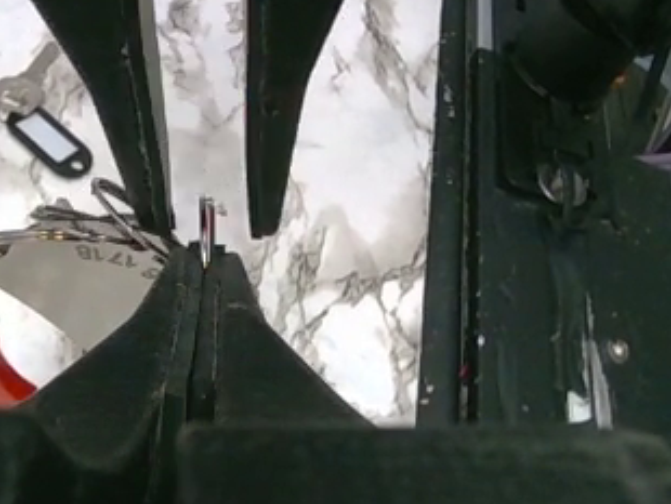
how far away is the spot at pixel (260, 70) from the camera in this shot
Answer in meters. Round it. Looks like 0.12 meters.
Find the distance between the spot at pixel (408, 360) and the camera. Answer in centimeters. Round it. Around 40 centimeters.
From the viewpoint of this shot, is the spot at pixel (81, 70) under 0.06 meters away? no
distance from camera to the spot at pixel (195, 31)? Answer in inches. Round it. Somewhere near 18 inches.
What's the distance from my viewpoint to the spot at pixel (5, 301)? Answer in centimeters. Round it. Estimated at 35 centimeters.
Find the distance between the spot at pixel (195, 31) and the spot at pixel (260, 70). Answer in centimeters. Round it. My estimate is 36 centimeters.
